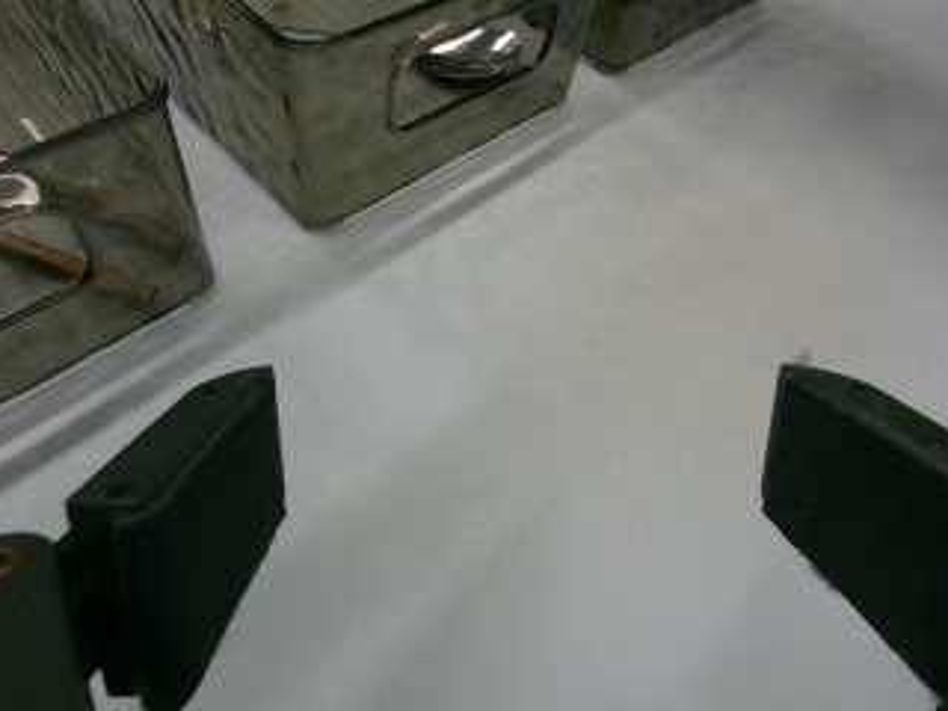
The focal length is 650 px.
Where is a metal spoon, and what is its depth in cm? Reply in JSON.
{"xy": [475, 54], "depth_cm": 29.2}
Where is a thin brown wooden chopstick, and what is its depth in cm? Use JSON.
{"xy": [48, 259], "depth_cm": 21.0}
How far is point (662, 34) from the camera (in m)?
0.33
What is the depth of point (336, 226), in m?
0.25
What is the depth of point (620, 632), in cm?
17.9
